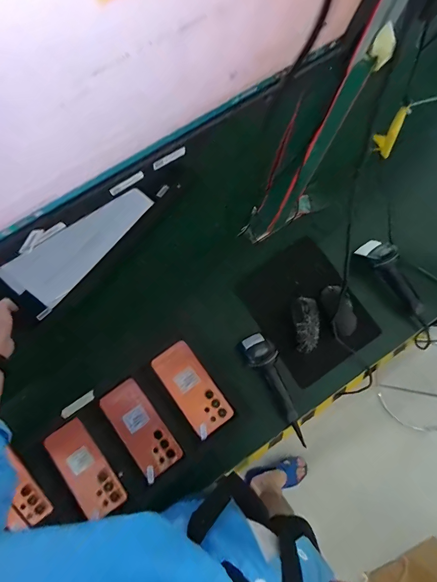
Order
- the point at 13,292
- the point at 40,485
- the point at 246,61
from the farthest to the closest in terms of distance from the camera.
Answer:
1. the point at 13,292
2. the point at 40,485
3. the point at 246,61

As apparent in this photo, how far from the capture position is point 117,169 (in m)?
0.248

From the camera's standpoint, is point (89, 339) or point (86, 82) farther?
point (89, 339)

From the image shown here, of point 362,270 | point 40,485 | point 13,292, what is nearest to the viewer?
point 40,485

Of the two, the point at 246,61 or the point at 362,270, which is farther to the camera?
the point at 362,270

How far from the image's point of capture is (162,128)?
0.233 m

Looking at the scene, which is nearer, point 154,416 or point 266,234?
point 154,416

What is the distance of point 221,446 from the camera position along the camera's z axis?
0.594 m

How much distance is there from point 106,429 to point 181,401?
0.467 ft

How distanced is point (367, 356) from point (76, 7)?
0.706 metres

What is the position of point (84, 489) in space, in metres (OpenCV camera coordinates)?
(-0.232, 0.343, 0.567)

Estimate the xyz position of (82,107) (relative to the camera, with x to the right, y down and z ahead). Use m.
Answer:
(-0.073, -0.098, 0.176)

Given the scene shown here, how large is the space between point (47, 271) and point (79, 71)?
1.833ft

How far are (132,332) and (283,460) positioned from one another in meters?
0.936

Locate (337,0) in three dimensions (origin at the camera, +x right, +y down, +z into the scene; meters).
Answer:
(0.081, -0.198, 0.224)

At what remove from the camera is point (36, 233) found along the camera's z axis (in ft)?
0.839

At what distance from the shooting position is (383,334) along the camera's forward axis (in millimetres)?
685

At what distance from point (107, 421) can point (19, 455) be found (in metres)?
0.151

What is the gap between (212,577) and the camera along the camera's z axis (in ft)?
1.230

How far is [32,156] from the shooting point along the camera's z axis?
0.186 m

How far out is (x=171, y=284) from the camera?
67.1 cm

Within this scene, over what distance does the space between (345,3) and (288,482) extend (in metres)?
1.366

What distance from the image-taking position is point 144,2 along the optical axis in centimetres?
14.5
